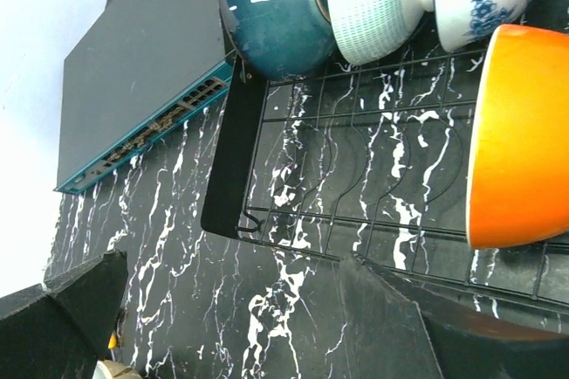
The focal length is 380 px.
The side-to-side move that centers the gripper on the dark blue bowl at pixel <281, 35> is 3 cm to the right.
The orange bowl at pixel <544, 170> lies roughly 14 cm from the fingertips.
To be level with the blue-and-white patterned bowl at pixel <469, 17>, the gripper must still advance 14 cm.
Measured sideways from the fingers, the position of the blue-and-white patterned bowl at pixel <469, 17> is 14 cm to the right.
